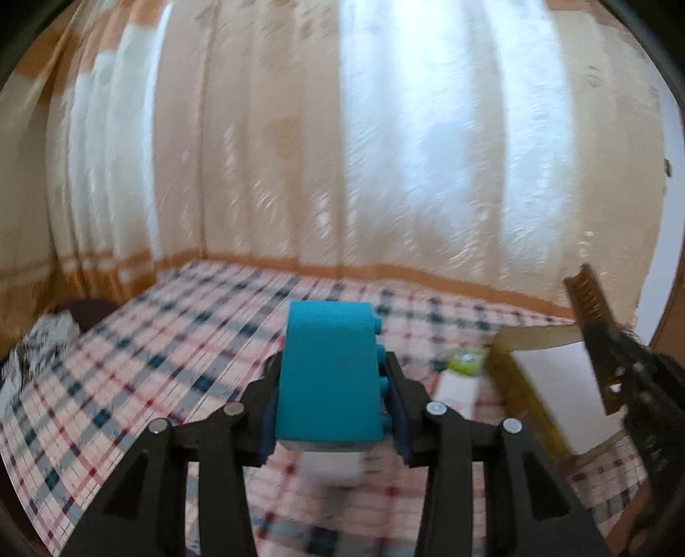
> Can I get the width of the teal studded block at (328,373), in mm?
It's about 38 mm across.
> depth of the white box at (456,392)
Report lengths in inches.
Roughly 9.0 in from the viewpoint.
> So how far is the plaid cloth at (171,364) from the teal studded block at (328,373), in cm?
About 26.7 cm, straight-line.
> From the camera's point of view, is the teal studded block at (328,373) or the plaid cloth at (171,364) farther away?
Probably the plaid cloth.
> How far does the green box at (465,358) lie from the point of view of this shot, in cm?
Looks like 26.8 cm.
